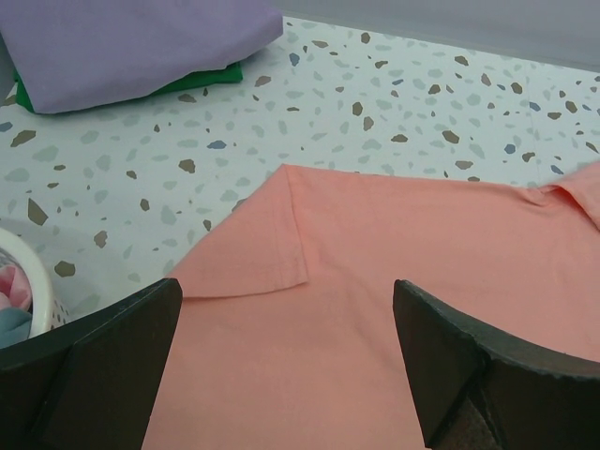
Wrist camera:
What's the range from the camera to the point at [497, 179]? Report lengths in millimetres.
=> 403 millimetres
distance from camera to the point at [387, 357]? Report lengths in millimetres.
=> 318 millimetres
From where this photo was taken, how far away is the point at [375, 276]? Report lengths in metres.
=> 0.346 metres
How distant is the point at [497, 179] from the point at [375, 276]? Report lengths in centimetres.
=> 18.6 centimetres
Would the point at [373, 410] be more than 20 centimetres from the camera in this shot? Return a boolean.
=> true
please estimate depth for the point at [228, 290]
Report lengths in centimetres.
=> 32.3 centimetres
